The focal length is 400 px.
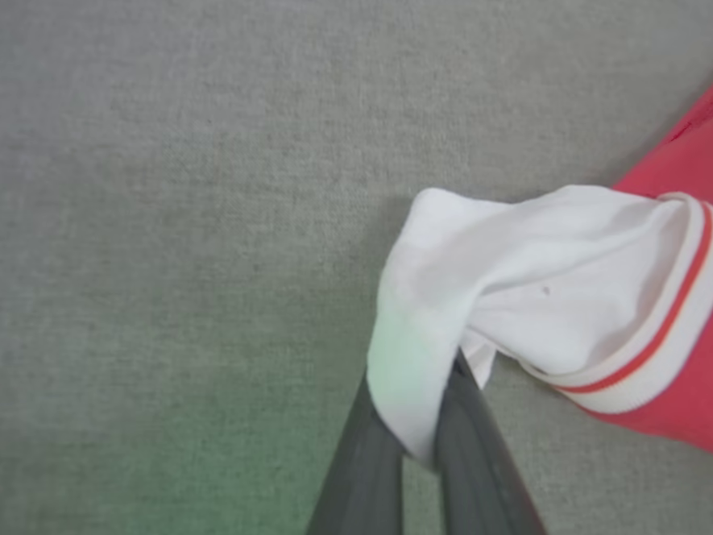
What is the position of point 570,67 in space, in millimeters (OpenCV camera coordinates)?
(96, -91, 161)

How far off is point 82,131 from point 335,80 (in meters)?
0.084

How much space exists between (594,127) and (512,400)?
0.118 m

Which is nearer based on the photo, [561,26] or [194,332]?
[194,332]

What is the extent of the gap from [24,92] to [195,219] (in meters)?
0.075

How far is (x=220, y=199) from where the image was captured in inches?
5.13

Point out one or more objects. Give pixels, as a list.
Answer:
- white sleeve [532,284]

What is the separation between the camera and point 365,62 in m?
0.150

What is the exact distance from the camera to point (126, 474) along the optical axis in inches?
4.36

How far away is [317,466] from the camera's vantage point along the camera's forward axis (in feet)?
0.370

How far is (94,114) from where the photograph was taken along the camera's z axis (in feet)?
0.451

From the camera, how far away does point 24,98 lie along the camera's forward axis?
13.8 cm

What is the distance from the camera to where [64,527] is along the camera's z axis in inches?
4.22

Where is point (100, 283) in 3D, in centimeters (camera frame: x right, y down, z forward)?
(-7.2, 0.4, 12.2)

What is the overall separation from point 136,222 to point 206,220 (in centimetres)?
2.0

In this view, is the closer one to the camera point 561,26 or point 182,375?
point 182,375

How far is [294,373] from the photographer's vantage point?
118 millimetres
